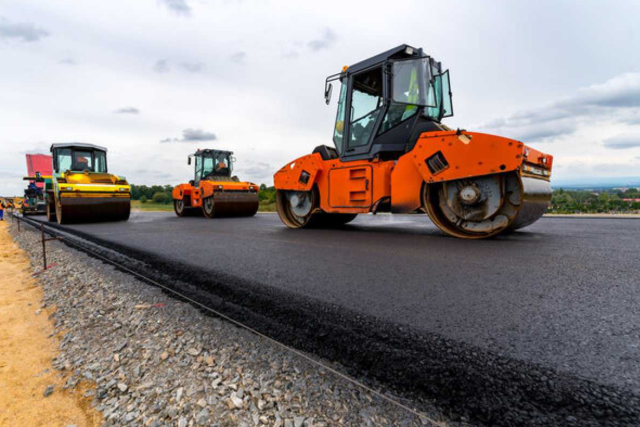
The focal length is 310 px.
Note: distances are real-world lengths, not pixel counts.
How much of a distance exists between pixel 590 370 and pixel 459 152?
3595 mm

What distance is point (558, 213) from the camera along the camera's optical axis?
1176 cm

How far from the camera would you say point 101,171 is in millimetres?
11730

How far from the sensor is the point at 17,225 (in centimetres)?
1460

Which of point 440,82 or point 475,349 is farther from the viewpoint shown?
point 440,82

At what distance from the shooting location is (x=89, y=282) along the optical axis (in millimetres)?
3414

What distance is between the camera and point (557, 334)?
1458 mm

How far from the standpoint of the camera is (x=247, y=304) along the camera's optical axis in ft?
7.17

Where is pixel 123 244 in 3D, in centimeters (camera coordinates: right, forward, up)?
(-299, 474, -48)

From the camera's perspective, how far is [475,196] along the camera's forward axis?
4.28 m

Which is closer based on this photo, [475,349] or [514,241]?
[475,349]

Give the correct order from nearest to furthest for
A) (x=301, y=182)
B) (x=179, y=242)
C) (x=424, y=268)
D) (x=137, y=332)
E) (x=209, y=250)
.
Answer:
(x=137, y=332)
(x=424, y=268)
(x=209, y=250)
(x=179, y=242)
(x=301, y=182)

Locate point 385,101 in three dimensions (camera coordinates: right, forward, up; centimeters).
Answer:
(112, 533, 192)

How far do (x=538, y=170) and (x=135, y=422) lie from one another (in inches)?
210

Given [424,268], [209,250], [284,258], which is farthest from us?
[209,250]

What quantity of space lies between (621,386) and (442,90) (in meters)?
5.68

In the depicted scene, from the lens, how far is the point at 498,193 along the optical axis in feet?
13.8

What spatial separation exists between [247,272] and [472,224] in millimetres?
3340

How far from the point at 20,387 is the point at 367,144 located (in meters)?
5.25

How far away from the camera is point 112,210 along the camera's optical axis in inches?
396

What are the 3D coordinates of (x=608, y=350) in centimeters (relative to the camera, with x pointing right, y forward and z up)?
(121, 131, -57)

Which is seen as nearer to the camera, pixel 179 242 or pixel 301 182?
pixel 179 242

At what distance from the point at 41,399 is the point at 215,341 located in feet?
3.15
